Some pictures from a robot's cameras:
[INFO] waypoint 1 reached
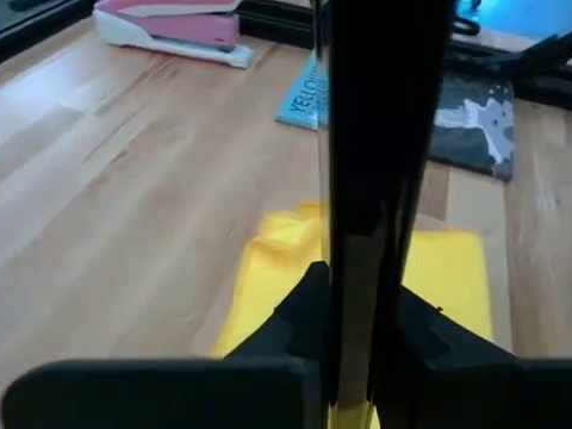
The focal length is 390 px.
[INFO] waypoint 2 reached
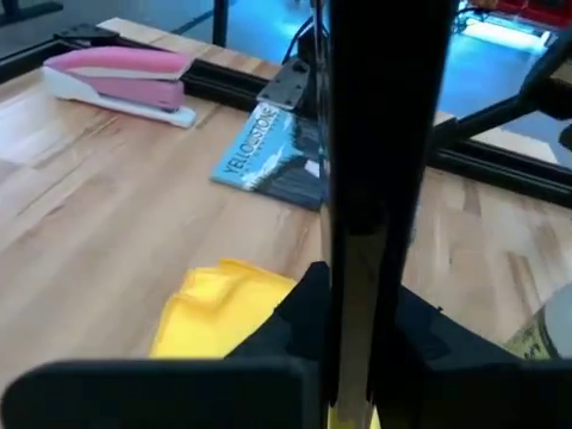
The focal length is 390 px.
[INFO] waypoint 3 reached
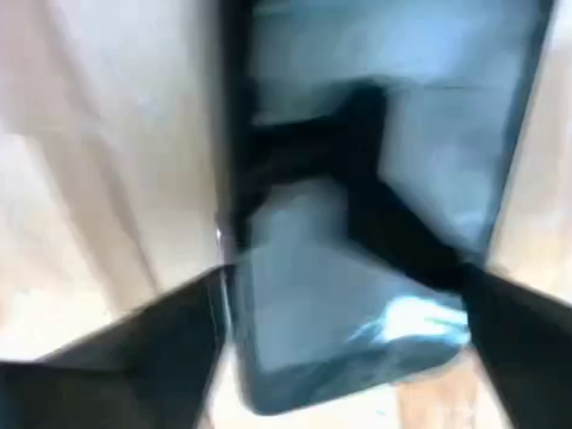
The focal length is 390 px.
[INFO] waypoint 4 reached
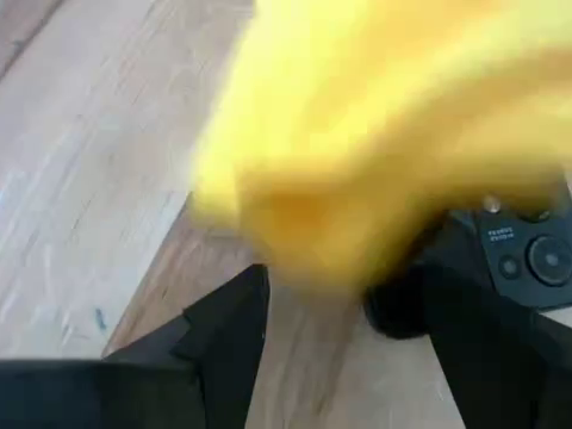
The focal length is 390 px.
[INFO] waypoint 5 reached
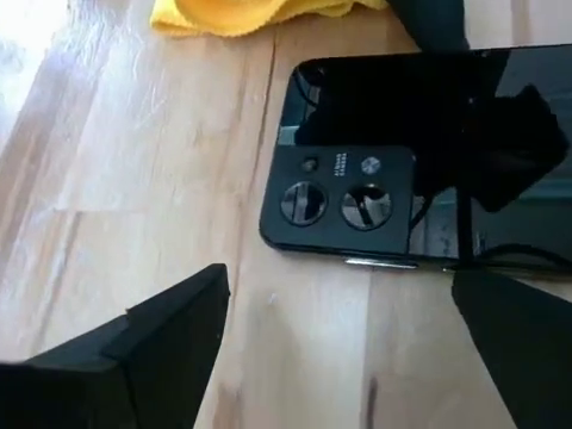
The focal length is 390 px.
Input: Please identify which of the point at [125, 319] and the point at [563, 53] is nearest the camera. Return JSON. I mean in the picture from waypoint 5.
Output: {"answer": "point at [125, 319]"}
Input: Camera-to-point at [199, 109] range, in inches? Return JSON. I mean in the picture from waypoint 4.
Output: {"answer_in": 5.5}
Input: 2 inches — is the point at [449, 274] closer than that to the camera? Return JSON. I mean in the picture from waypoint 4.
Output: {"answer": false}
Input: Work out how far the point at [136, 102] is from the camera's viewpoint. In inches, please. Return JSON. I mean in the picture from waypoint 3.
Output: {"answer_in": 4.7}
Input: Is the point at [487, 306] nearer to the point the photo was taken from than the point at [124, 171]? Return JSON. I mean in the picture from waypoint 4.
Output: {"answer": true}
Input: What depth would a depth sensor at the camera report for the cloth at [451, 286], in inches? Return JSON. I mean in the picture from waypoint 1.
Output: {"answer_in": 9.4}
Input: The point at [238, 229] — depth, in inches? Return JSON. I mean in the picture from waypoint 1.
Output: {"answer_in": 10.8}
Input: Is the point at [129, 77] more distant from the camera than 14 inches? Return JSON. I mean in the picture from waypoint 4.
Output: {"answer": false}
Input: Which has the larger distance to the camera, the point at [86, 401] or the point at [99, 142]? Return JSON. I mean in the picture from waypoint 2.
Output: {"answer": "point at [99, 142]"}
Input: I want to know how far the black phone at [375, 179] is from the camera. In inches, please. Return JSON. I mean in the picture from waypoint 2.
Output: {"answer_in": 2.0}
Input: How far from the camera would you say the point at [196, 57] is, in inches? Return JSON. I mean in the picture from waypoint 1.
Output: {"answer_in": 17.3}
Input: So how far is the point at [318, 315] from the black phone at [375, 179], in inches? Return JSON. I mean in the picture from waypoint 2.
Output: {"answer_in": 1.3}
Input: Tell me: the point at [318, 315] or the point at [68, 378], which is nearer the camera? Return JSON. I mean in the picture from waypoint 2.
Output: {"answer": "point at [68, 378]"}
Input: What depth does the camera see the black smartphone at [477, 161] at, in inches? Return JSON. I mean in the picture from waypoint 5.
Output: {"answer_in": 4.4}
